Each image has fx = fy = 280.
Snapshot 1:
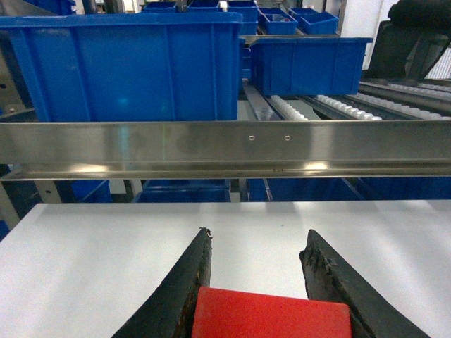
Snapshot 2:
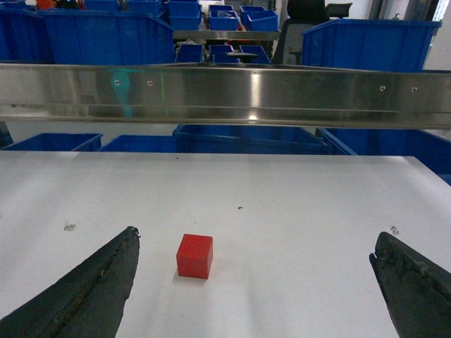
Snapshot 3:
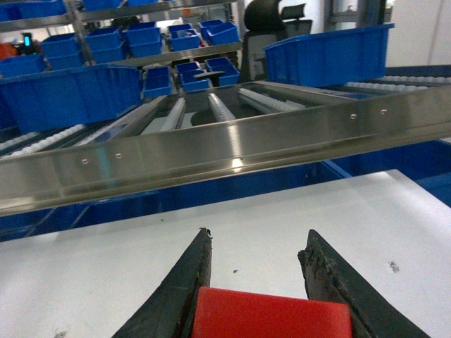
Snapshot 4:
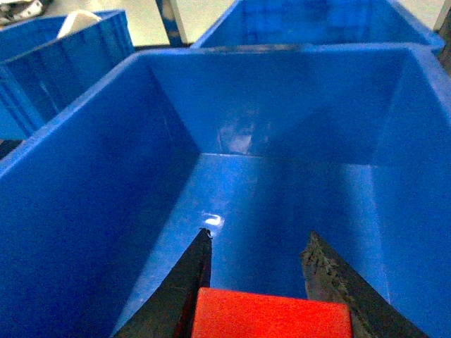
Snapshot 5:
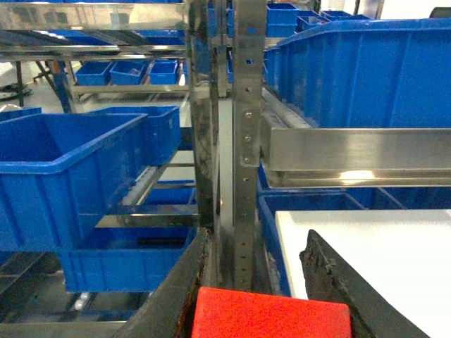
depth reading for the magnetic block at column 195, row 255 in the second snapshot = 31.0 cm
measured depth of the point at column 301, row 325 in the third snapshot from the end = 6.6 cm
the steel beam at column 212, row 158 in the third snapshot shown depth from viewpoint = 49.6 cm
